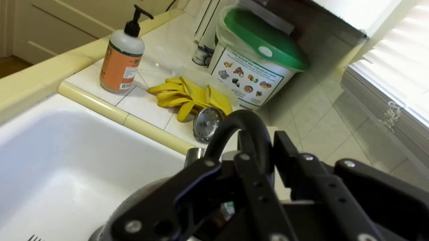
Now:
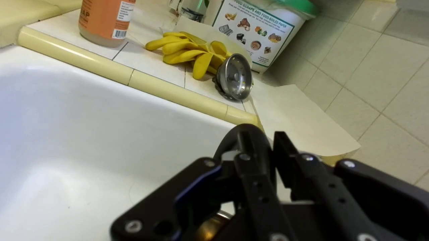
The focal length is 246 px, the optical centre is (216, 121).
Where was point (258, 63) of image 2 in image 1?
[250, 103]
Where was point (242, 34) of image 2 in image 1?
[236, 79]
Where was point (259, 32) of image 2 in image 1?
[251, 79]
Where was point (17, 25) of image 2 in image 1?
[59, 80]
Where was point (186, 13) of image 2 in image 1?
[200, 52]
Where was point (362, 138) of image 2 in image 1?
hidden
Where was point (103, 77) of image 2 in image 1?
[107, 117]
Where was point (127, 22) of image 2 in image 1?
[131, 78]
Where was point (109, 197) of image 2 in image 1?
[101, 198]
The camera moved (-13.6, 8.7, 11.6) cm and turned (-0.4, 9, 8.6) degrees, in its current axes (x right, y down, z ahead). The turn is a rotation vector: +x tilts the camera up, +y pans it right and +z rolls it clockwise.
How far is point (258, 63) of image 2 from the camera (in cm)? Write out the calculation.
In image 1: (250, 103)
Lens distortion: small
Corrected for the turn = (250, 103) rotated by (0.4, -9, -8.6) degrees = (208, 99)
Disparity in x = 208 - 258 = -50 px
Pixels from centre = 208 - 216 = -8 px
Depth = (focal length * move right - pixels from centre * move ahead) / disparity = (246 * (-13.6) - (-8) * 11.6) / (-50) = (-3345.6 - (-92.8)) / (-50) = -3252.8 / (-50) = 65.1 cm
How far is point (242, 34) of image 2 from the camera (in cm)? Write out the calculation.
In image 1: (236, 79)
Lens distortion: small
Corrected for the turn = (236, 79) rotated by (0.4, -9, -8.6) degrees = (191, 78)
Disparity in x = 191 - 242 = -51 px
Pixels from centre = 191 - 216 = -25 px
Depth = (focal length * move right - pixels from centre * move ahead) / disparity = (246 * (-13.6) - (-25) * 11.6) / (-51) = (-3345.6 - (-290)) / (-51) = -3055.6 / (-51) = 59.9 cm
